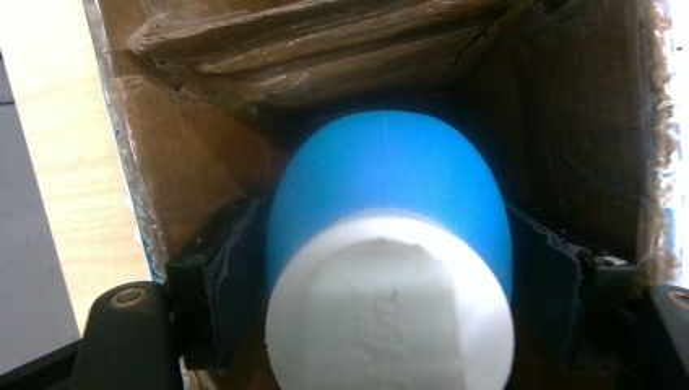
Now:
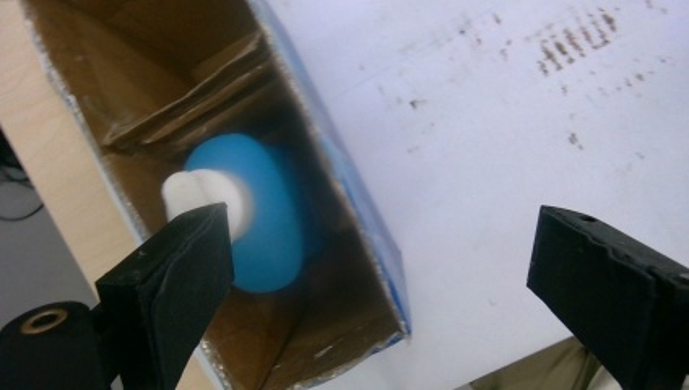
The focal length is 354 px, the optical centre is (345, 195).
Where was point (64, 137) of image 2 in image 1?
[67, 23]
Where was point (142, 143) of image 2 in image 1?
[201, 70]
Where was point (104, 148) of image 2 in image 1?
[125, 58]
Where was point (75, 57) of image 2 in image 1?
out of view
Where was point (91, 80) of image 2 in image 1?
out of view
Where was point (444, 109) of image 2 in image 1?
hidden
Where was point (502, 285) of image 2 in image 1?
out of view
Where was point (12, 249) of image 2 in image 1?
out of view
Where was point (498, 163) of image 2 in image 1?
hidden
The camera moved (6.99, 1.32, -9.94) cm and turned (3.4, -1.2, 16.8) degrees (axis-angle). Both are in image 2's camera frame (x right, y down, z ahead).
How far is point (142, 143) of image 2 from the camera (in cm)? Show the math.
Same point in image 1: (201, 70)
Lens distortion: small
Corrected for the turn = (201, 70) rotated by (-3.4, 1.2, -16.8) degrees = (185, 138)
Parallax in x = 185 - 142 = 43 px
Pixels from centre = 185 - 345 = -160 px
Depth = (focal length · move right - pixels from centre · move ahead) / parallax = (354 · 6.99 - (-160) · (-9.94)) / 43 = (2474.46 - 1590.4) / 43 = 884.06 / 43 = 20.6 cm
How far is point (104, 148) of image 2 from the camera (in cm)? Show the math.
Same point in image 1: (125, 58)
Lens distortion: small
Corrected for the turn = (125, 58) rotated by (-3.4, 1.2, -16.8) degrees = (112, 149)
Parallax in x = 112 - 104 = 8 px, too small to triangulate
Depth by eye ≈ 17.7 cm
